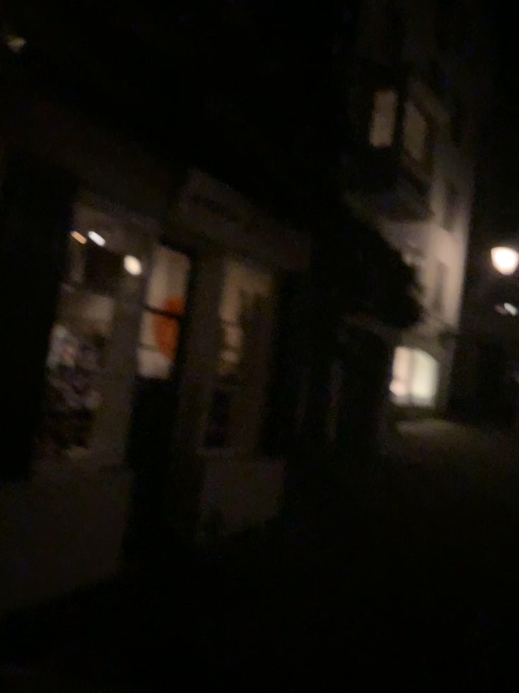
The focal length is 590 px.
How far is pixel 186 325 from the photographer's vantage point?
15.5 ft

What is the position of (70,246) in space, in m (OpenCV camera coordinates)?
(-1.09, -0.54, 3.39)

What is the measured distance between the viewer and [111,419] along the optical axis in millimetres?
4023

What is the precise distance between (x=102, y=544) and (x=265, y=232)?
262 cm

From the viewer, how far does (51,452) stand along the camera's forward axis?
3.49m

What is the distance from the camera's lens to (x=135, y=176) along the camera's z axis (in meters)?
3.73

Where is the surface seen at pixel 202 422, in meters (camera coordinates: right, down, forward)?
(-0.45, 0.68, 4.76)

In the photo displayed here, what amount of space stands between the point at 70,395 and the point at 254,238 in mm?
1911

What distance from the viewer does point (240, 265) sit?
15.7ft

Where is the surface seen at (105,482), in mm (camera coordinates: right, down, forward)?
(-1003, 935, 3838)

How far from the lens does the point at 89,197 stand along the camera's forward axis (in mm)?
3523

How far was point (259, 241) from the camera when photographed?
4.78 m

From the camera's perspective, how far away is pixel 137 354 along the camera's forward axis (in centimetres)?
428

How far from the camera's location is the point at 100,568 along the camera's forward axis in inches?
148
